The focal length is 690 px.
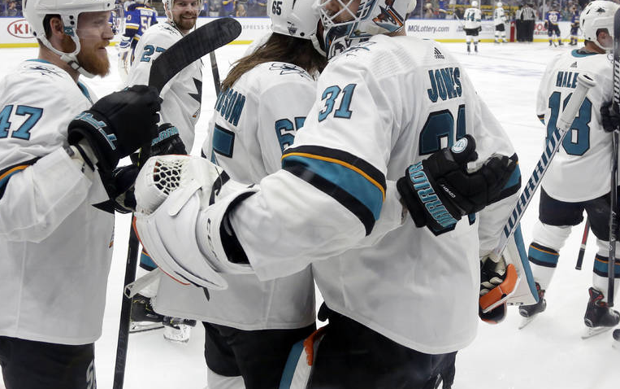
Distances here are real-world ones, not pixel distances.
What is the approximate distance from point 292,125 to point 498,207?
541 millimetres

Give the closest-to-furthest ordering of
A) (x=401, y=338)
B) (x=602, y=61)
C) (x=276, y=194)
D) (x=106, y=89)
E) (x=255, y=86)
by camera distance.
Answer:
(x=276, y=194) → (x=401, y=338) → (x=255, y=86) → (x=602, y=61) → (x=106, y=89)

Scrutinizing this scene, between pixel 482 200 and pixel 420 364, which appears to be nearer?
pixel 482 200

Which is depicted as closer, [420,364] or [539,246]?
[420,364]

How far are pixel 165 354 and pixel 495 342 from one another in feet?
4.99

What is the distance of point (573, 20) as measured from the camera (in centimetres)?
2013

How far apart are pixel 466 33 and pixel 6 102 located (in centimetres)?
1641

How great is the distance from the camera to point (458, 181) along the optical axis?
44.5 inches

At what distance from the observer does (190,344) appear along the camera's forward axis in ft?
10.5

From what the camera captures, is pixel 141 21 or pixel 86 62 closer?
pixel 86 62

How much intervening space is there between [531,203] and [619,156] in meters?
1.84

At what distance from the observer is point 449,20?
18.9m

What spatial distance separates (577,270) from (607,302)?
75 centimetres

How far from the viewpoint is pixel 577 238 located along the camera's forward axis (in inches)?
182

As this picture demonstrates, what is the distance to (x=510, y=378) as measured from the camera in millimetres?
2942

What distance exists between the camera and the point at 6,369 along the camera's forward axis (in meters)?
1.73

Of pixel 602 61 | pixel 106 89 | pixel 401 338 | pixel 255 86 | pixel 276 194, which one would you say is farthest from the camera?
pixel 106 89

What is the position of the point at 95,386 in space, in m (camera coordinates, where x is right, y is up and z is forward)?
(-0.55, -0.50, 1.85)

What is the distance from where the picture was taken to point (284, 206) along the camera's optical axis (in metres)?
1.03

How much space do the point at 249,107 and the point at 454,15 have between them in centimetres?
1843

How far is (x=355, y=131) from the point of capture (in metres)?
1.12

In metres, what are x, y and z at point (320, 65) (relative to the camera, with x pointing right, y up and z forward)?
(0.03, 0.37, 1.99)

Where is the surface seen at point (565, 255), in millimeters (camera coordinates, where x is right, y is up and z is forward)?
(1619, -389, 4319)
